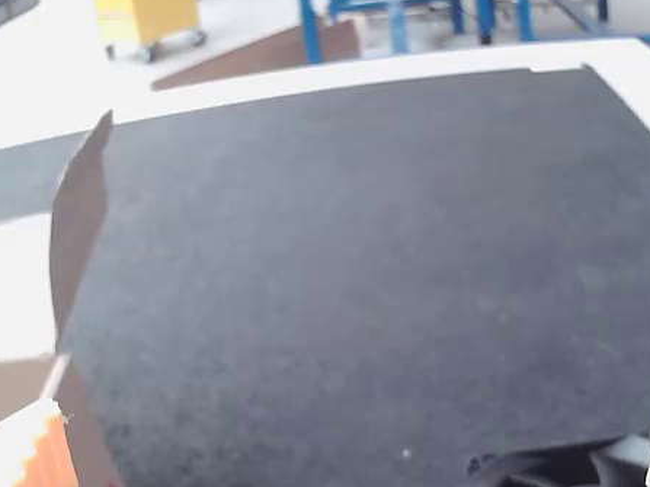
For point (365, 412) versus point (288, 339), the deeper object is point (288, 339).
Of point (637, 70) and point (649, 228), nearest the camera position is point (649, 228).
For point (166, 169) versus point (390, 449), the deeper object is point (166, 169).
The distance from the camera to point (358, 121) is 32.8 inches.
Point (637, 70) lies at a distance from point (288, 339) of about 25.1 inches.
